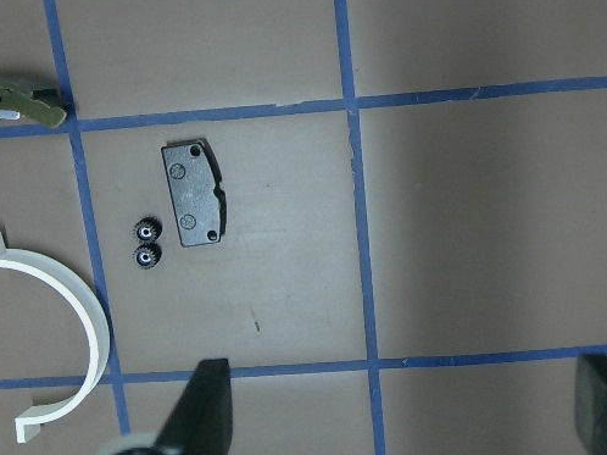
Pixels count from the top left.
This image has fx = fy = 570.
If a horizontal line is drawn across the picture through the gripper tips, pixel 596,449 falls below it.
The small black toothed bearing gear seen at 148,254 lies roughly 389 mm from the fingertips.
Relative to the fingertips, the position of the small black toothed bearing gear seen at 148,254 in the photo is higher.
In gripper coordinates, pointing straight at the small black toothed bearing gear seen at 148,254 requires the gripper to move down.
